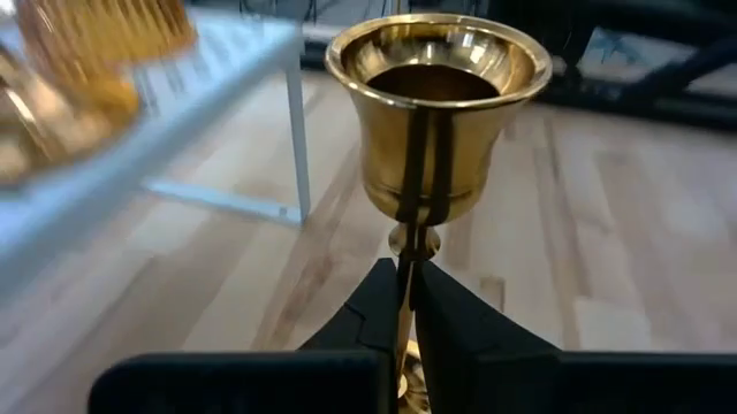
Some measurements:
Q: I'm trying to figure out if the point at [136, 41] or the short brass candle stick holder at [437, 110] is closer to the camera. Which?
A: short brass candle stick holder at [437, 110]
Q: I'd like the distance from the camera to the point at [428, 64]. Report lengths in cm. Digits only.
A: 9.6
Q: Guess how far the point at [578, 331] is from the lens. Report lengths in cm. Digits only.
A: 22.1
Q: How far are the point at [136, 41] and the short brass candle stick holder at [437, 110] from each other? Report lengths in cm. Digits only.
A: 14.2
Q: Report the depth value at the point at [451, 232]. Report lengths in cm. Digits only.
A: 27.9
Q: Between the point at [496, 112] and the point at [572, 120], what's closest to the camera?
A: point at [496, 112]
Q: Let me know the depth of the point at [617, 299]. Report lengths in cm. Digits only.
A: 23.9
